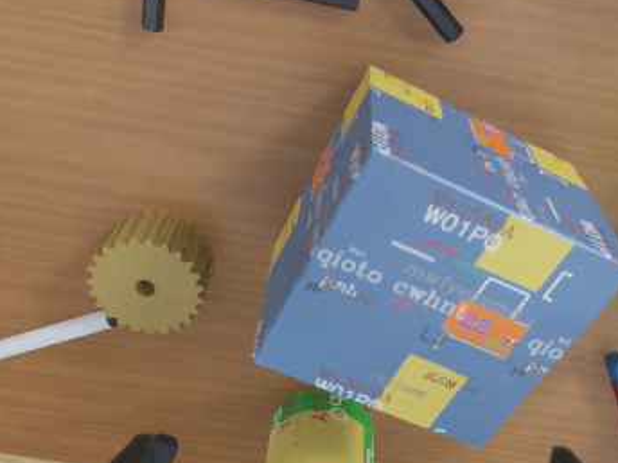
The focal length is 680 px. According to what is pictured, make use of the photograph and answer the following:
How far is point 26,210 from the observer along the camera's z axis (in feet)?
1.00

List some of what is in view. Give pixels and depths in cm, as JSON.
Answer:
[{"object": "pen", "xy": [24, 343], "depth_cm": 33.5}, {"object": "gear", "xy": [151, 273], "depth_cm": 29.1}, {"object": "box", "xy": [433, 264], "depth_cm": 21.3}]

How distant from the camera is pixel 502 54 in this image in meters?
0.25

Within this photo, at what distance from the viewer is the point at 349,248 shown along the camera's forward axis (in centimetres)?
21.2

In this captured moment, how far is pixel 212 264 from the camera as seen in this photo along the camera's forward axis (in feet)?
1.02

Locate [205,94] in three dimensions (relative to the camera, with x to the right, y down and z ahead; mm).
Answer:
(-41, -55, 271)

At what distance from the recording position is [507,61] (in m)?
0.26

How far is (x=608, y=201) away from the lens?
283mm

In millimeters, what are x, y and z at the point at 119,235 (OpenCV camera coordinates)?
(-79, 2, 287)

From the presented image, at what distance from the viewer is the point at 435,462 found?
374 millimetres

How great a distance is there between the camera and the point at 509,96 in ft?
0.86
